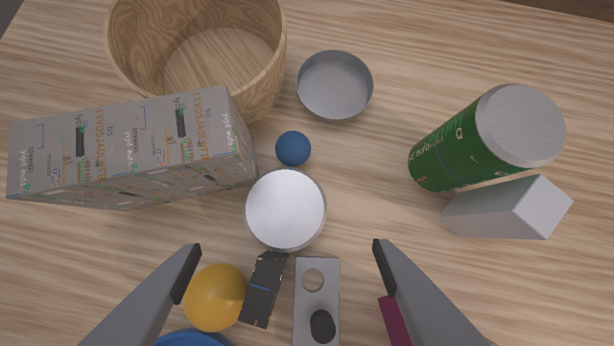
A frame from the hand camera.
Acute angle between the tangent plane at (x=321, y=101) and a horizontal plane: 0°
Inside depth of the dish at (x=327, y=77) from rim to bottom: 1.6 cm
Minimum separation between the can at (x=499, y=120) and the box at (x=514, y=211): 0.8 cm
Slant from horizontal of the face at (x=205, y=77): 0°
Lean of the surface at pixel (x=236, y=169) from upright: 0°
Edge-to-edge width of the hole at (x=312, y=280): 2.3 cm
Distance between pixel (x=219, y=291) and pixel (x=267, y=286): 5.4 cm
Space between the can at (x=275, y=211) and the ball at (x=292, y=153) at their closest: 0.4 cm
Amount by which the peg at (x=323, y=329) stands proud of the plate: 1.9 cm
